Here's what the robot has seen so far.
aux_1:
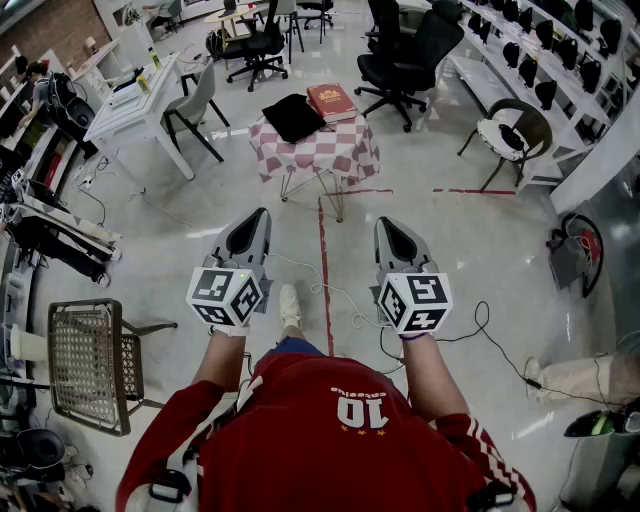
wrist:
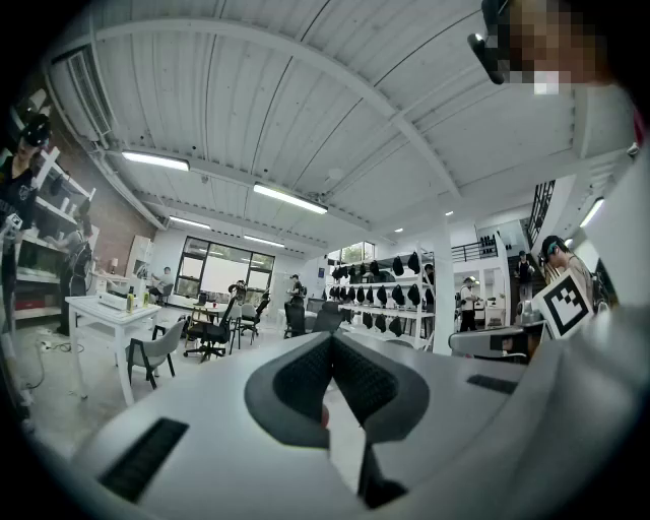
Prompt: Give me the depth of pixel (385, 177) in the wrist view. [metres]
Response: 2.01 m

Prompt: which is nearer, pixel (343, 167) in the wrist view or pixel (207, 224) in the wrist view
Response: Pixel (343, 167) in the wrist view

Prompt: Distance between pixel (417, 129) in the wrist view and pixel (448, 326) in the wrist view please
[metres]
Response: 2.43 m

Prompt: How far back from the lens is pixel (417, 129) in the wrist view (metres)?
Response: 1.18 m

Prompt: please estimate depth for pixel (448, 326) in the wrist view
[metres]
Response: 1.67 m

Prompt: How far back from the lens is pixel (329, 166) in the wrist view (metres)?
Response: 1.93 m

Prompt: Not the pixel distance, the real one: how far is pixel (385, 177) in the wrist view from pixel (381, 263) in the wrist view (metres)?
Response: 1.37 m

